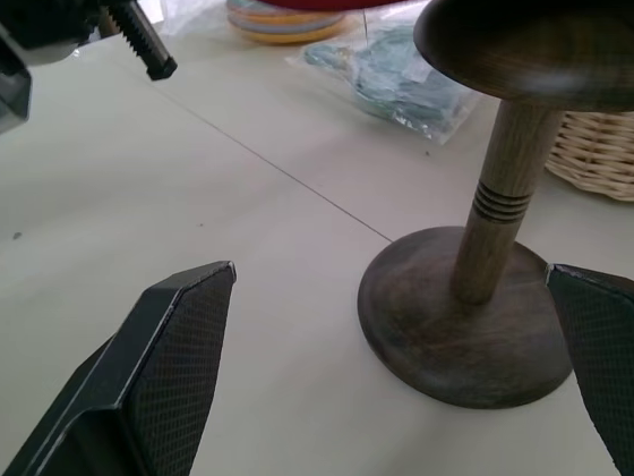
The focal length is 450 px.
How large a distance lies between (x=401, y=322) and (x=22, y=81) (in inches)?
9.38

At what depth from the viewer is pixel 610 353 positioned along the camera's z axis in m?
0.077

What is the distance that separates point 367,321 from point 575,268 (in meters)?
0.216

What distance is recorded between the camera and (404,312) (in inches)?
11.83

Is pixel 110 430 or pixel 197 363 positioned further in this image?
pixel 197 363

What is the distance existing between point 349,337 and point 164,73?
193mm

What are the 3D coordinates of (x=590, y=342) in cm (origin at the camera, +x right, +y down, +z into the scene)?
(5.3, 2.0, 8.4)

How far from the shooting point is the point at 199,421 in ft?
0.256

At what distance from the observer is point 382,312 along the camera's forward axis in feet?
0.995

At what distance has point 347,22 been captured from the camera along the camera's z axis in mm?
679

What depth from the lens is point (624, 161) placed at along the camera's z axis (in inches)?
13.99

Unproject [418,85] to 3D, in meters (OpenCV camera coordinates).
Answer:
(0.113, -0.169, 0.498)

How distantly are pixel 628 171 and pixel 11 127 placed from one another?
414mm

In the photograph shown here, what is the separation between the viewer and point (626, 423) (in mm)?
72

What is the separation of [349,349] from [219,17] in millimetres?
576

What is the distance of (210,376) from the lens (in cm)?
8.5

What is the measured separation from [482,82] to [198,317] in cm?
13.2

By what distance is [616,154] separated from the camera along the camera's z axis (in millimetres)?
352

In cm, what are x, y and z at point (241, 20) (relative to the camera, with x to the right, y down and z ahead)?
(-10.2, -29.4, 61.2)
